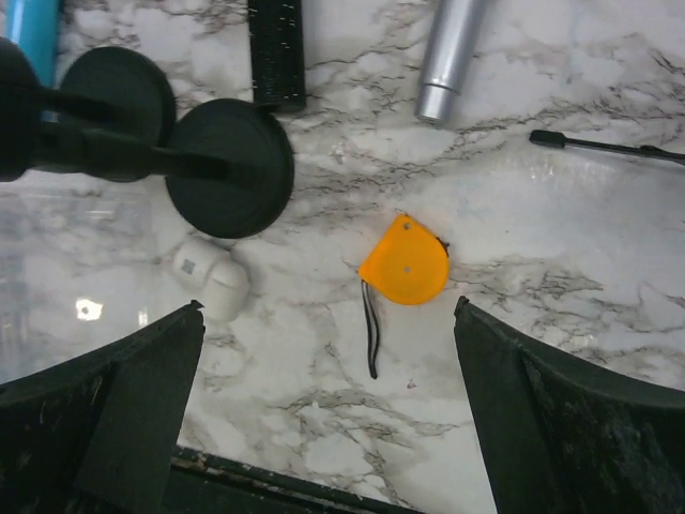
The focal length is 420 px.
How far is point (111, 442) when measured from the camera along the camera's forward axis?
3.60 inches

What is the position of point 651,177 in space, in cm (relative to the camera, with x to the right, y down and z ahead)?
(20.1, -5.4, 27.3)

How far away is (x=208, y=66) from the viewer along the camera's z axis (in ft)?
1.096

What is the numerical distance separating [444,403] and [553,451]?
0.258m

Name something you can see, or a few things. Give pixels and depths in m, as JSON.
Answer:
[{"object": "orange tape measure", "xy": [407, 262], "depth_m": 0.297}]

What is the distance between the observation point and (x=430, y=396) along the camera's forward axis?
326 mm

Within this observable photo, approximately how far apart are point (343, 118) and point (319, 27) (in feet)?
0.227

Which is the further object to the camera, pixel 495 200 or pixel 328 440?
pixel 328 440

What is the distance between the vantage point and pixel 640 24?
26.3 cm

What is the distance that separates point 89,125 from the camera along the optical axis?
34.3cm

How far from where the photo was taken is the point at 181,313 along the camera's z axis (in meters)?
0.135

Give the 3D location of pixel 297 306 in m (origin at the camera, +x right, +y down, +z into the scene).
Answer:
(-0.039, 0.039, 0.343)

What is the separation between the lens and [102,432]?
0.288 ft

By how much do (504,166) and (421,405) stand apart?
0.190 metres

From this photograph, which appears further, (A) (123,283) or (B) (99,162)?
(A) (123,283)

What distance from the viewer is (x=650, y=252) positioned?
278 millimetres

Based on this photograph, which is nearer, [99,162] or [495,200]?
[99,162]

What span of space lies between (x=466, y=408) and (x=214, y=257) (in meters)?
0.225
